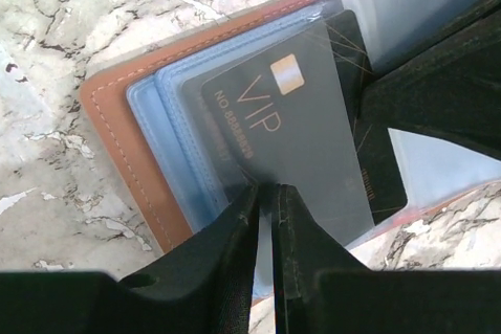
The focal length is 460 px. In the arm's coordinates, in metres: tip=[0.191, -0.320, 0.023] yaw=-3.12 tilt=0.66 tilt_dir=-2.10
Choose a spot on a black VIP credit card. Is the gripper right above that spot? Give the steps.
Black VIP credit card: pixel (273, 99)
Spot straight below the gripper: (252, 177)
Offset right in the image ≈ 0.004 m
Offset up in the image ≈ 0.031 m
Image right, in the arm's axes = (cos(yaw), sin(yaw)) = (cos(-3.12), sin(-3.12)) = (-1.000, -0.022)
Image up, in the arm's axes = (-sin(yaw), cos(yaw)) = (0.022, -1.000)
Move = offset right × image right + offset up × image up = 0.004 × (-1.000, -0.022) + 0.031 × (0.022, -1.000) = (-0.003, -0.031) m
Target = tip + move = (0.191, -0.320) + (-0.003, -0.031) = (0.188, -0.351) m
Distance to move = √((-0.003)² + (-0.031)²) = 0.031 m
Lined up (within 0.02 m)? 0.031 ≥ 0.02, so no
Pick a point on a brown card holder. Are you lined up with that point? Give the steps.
Brown card holder: pixel (103, 89)
Spot straight below the gripper: (252, 177)
Offset right in the image ≈ -0.046 m
Offset up in the image ≈ 0.037 m
Image right, in the arm's axes = (cos(yaw), sin(yaw)) = (cos(-3.12), sin(-3.12)) = (-1.000, -0.022)
Image up, in the arm's axes = (-sin(yaw), cos(yaw)) = (0.022, -1.000)
Move = offset right × image right + offset up × image up = -0.046 × (-1.000, -0.022) + 0.037 × (0.022, -1.000) = (0.047, -0.036) m
Target = tip + move = (0.191, -0.320) + (0.047, -0.036) = (0.238, -0.356) m
Distance to move = √(0.047² + (-0.036)²) = 0.059 m
Lined up (within 0.02 m)? 0.059 ≥ 0.02, so no
